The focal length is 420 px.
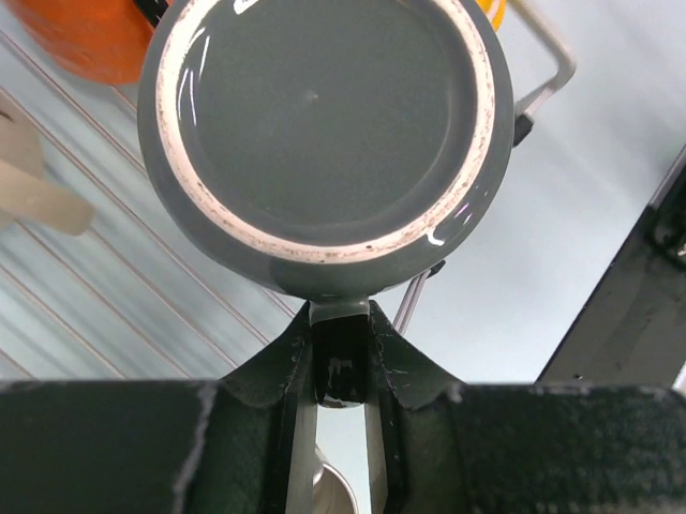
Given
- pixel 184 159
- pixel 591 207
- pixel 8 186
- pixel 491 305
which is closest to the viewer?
pixel 184 159

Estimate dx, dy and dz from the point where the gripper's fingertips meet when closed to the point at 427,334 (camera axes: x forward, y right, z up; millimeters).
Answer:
(186, 66, -42)

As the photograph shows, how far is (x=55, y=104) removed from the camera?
278mm

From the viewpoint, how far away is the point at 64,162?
0.277 m

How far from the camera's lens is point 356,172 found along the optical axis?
0.089 meters

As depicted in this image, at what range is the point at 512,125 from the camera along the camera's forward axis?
9.3 cm

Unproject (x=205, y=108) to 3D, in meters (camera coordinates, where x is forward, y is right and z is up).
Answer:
(0.089, -0.030, 0.032)

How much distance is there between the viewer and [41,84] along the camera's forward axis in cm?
27.7

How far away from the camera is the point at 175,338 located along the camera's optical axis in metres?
0.286

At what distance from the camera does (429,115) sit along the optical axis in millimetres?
90

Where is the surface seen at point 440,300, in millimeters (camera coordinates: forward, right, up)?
(340, 76, -33)

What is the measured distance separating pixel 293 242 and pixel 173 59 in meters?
0.046

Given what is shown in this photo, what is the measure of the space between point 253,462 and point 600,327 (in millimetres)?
409

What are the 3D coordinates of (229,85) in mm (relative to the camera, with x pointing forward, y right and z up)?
(89, -25, 37)

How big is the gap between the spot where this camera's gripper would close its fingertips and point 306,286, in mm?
58

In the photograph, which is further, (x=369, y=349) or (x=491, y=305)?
(x=491, y=305)

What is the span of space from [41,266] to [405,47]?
0.280m

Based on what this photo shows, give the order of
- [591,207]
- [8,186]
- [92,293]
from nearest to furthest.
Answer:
[8,186] → [92,293] → [591,207]

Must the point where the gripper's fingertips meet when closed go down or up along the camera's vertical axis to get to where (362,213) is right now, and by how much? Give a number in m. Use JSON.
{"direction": "up", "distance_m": 0.028}

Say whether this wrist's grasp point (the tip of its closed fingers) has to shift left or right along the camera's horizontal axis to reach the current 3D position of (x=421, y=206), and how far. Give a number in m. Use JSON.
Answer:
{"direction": "right", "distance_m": 0.018}

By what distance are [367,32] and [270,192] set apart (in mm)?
40

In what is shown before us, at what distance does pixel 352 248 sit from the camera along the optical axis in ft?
0.286

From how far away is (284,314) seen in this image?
306 millimetres

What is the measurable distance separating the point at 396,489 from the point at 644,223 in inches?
17.53

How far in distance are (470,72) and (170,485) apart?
0.091 metres

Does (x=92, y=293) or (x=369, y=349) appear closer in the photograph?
(x=369, y=349)

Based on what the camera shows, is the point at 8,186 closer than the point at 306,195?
No
